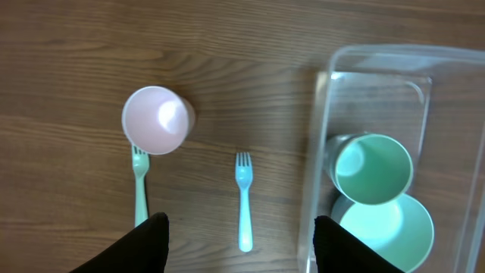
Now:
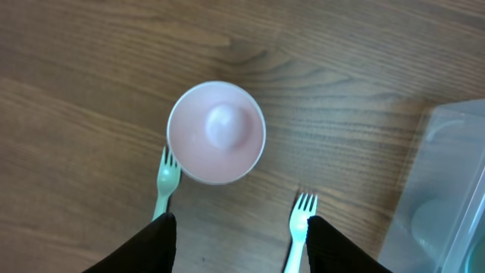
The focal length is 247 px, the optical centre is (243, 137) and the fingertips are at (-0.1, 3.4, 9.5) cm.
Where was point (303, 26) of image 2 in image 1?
[213, 32]
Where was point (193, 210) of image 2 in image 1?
[164, 183]
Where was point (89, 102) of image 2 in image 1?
[70, 120]
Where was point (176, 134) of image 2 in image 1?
[132, 130]
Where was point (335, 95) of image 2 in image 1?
[248, 77]
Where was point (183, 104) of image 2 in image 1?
[131, 107]
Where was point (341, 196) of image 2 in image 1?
[268, 150]
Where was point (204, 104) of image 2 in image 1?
[146, 104]
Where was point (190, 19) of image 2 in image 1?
[129, 43]
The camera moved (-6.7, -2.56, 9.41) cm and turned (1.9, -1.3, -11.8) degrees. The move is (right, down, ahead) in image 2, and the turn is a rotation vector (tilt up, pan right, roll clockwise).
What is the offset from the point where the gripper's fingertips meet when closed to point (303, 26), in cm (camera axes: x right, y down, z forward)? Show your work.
Same point in image 1: (213, 32)
Lens distortion: small
Without the rotation = (213, 32) rotated by (-1.9, 1.3, 11.8) degrees = (240, 38)
Shift in x = 240 − 303 = -63 px
Pixels from centre = 240 − 243 = -3 px
Depth = (focal length × move right − pixels from centre × move ahead) / shift = (247 × (-6.7) − (-3) × 9.41) / (-63) = (-1654.9 − (-28.23)) / (-63) = -1626.67 / (-63) = 25.8 cm
Right of the camera = (x − centre x) × depth / focal length = (303 − 243) × 25.8 / 247 = 6.3 cm
Down from the camera = (y − centre y) × depth / focal length = (26 − 137) × 25.8 / 247 = -11.6 cm
Offset = (right, down, depth) − fingertips = (6.3, -11.6, 25.8) − (-0.1, 3.4, 9.5) = (6.4, -15.0, 16.3) cm
Would the fingertips close on that exact spot? no
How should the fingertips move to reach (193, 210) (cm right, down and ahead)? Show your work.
Same point in image 1: (164, 183)
Lens distortion: small
Without the rotation = (164, 183) rotated by (-1.9, 1.3, 11.8) degrees = (161, 175)
Shift in y = 175 − 210 = -35 px
Pixels from centre = 175 − 137 = 38 px
Depth = (focal length × move down − pixels from centre × move ahead) / shift = (247 × (-2.56) − 38 × 9.41) / (-35) = (-632.32 − 357.58) / (-35) = -989.9 / (-35) = 28.3 cm
Right of the camera = (x − centre x) × depth / focal length = (193 − 243) × 28.3 / 247 = -5.7 cm
Down from the camera = (y − centre y) × depth / focal length = (210 − 137) × 28.3 / 247 = 8.4 cm
Offset = (right, down, depth) − fingertips = (-5.7, 8.4, 28.3) − (-0.1, 3.4, 9.5) = (-5.6, 5.0, 18.8) cm
Would the fingertips close on that exact spot? no
